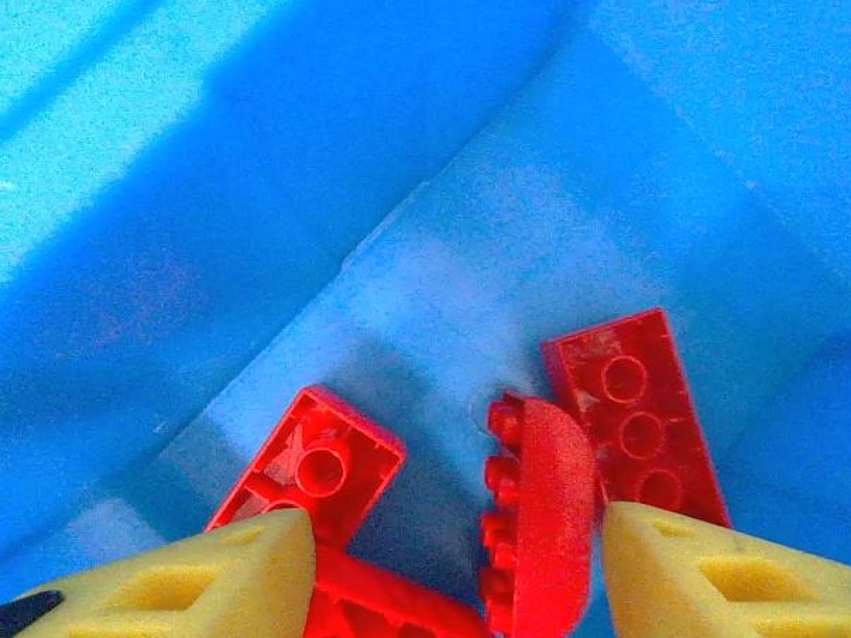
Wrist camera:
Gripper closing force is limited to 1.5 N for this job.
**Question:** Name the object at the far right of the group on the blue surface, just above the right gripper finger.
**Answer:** It is a red toy building brick with round tubes on its underside.

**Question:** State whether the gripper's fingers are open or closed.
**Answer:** Open

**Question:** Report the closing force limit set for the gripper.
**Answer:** 1.5 N

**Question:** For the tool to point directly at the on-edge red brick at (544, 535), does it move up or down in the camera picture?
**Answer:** down

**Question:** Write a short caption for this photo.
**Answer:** Red toy bricks in a blue bin

